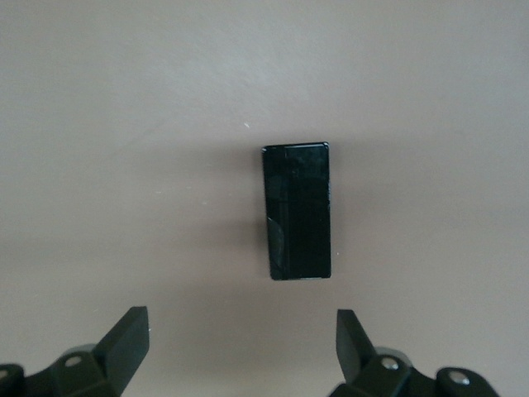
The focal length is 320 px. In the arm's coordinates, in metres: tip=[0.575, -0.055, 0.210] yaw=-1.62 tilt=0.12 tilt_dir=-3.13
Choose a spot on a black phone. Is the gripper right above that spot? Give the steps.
Black phone: pixel (294, 169)
Spot straight below the gripper: (253, 209)
Gap right in the picture ~ 0.046 m
Gap up in the picture ~ 0.047 m
Picture right, in the arm's axes = (cos(yaw), sin(yaw)) = (cos(-1.62), sin(-1.62)) = (-0.049, -0.999)
Picture up, in the arm's axes = (-sin(yaw), cos(yaw)) = (0.999, -0.049)
Move = gap right * picture right + gap up * picture up = 0.046 * (-0.049, -0.999) + 0.047 * (0.999, -0.049) = (0.045, -0.048) m
Target = tip + move = (0.575, -0.055) + (0.045, -0.048) = (0.620, -0.103) m
Distance to move = sqrt(0.045**2 + (-0.048)**2) = 0.066 m
Lined up (within 0.02 m)? 0.066 >= 0.02, so no
